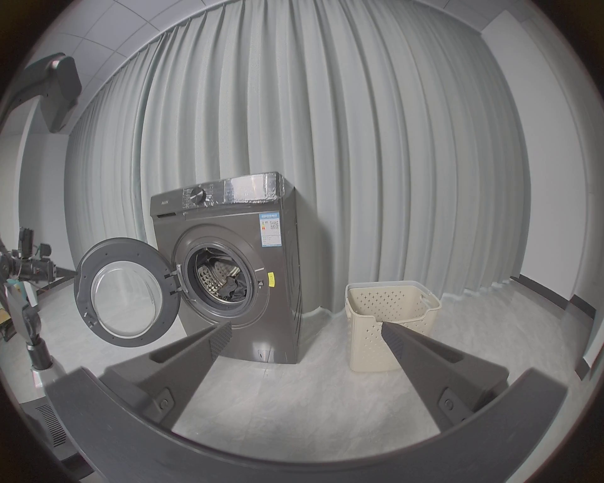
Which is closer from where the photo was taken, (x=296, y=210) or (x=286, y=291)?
(x=286, y=291)

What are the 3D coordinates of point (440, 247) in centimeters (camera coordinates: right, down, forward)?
(92.4, 3.9, 89.4)

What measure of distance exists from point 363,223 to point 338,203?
19.6 centimetres

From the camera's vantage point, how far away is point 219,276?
87.2 centimetres

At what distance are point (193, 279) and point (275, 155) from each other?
79.8 centimetres

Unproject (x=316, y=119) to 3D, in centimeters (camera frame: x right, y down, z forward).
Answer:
(8.4, -70.8, 81.6)

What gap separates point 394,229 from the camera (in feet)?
2.941

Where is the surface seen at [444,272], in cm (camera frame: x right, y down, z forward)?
(100.4, 22.1, 91.5)

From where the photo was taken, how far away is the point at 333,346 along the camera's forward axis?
2.554ft

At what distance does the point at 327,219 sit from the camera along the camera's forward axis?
0.944m

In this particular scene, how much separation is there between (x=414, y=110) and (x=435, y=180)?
1.502 feet

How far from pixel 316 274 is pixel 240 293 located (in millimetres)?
503

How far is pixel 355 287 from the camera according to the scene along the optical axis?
29.65 inches

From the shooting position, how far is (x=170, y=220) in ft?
1.787

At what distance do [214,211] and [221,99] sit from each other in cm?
96.3

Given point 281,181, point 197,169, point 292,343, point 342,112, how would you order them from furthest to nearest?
point 197,169 > point 342,112 > point 292,343 > point 281,181

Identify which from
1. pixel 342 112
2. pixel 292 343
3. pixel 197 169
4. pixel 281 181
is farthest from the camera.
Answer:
pixel 197 169

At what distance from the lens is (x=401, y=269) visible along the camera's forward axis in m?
0.929

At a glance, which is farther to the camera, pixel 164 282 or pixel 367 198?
pixel 367 198

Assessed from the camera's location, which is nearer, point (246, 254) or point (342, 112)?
point (246, 254)

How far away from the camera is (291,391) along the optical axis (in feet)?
1.760

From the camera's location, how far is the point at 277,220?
0.517 meters

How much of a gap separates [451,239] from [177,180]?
1.886m
